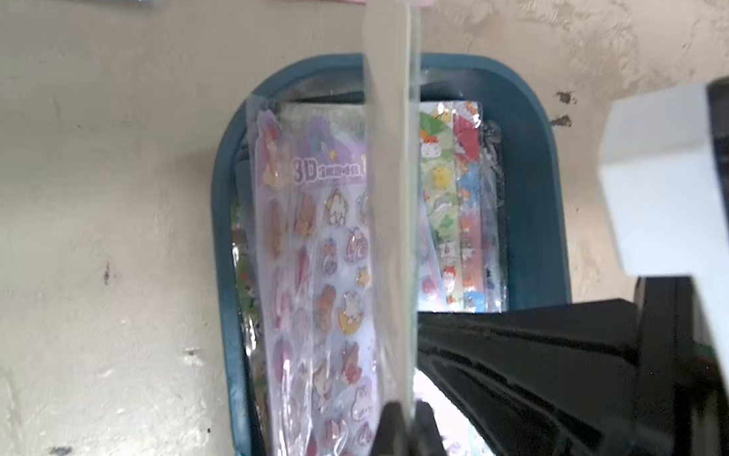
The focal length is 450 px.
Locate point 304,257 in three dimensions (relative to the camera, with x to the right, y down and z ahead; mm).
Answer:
(-22, 9, 174)

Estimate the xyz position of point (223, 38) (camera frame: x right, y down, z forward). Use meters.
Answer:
(-0.065, -0.083, 0.207)

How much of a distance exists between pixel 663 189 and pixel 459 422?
0.604ft

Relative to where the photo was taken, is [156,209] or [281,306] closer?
[281,306]

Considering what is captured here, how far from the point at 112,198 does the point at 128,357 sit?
2.46 inches

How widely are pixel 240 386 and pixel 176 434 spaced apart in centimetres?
7.0

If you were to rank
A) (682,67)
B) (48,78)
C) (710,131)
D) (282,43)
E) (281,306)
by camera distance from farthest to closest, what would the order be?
1. (682,67)
2. (282,43)
3. (48,78)
4. (281,306)
5. (710,131)

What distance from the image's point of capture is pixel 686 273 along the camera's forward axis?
77 mm

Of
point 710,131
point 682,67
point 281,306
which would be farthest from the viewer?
point 682,67

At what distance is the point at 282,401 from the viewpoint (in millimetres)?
167

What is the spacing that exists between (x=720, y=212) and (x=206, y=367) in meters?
0.206

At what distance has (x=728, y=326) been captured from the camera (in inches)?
3.03

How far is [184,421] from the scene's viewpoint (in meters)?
0.218

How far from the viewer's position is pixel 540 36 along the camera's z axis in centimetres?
28.5

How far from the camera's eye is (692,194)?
0.230ft

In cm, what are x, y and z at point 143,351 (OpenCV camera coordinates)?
(-9.2, 4.7, 20.9)

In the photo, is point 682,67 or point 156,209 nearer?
point 156,209

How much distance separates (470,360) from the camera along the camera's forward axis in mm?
158

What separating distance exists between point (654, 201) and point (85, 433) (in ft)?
0.727

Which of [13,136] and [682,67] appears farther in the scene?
[682,67]

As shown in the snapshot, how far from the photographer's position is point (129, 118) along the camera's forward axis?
0.646 feet

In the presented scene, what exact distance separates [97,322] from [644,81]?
392 millimetres

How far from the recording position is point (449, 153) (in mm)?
232
